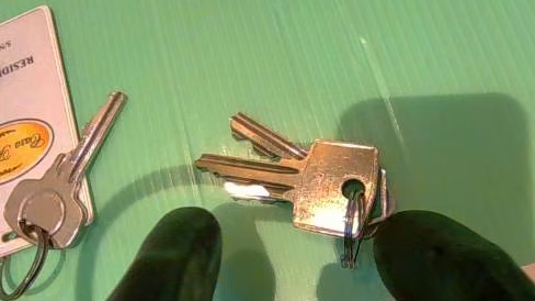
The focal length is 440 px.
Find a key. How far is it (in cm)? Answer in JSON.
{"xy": [46, 202], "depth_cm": 13.8}
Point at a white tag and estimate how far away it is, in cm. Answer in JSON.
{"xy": [0, 98], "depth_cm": 15.1}
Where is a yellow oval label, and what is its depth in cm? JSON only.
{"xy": [10, 148], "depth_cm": 14.6}
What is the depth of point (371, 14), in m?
0.132
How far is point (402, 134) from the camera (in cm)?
12.4
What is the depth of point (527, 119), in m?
0.118
